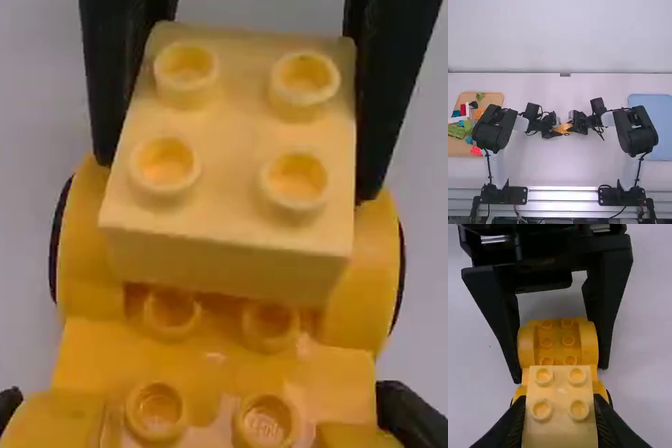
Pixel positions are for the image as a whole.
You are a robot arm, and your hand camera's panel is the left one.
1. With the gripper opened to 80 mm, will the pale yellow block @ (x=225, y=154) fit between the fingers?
yes
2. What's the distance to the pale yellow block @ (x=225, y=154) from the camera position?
It's roughly 3.0 in from the lens.
